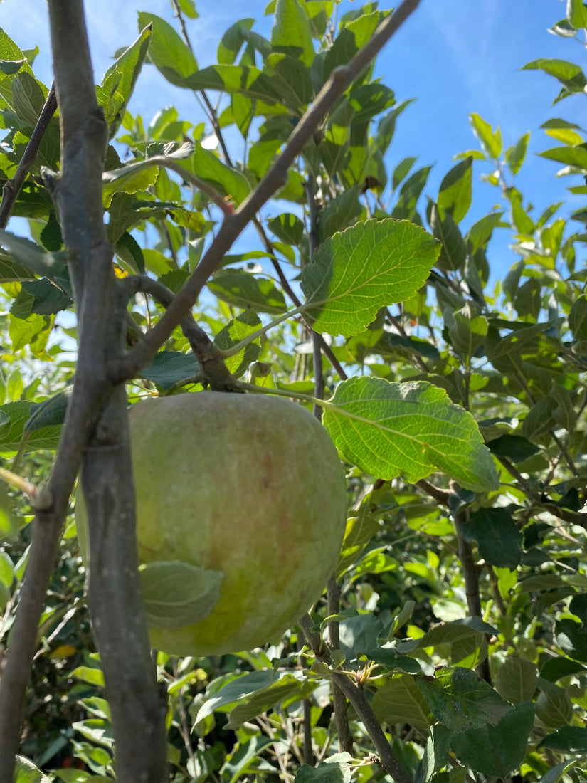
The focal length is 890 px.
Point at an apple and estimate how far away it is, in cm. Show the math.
Position in the image: (231, 518)
Endpoints: (224, 652), (238, 393)
Size in the image = sqrt((238 - 224)^2 + (652 - 393)^2) = 259 px
Real size: about 7.7 cm
Depth = focal length * real size / size in the image = 890 * 7.7 / 259 = 26.5 cm
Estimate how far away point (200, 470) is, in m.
0.26
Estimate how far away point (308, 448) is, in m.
0.28
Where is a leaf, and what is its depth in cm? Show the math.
Position in the image: (408, 433)
Endpoints: (329, 403), (494, 466)
Size in the image = sqrt((494 - 329)^2 + (466 - 403)^2) = 177 px
Real size: about 6.3 cm
Depth = focal length * real size / size in the image = 890 * 6.3 / 177 = 31.7 cm
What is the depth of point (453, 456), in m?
0.32
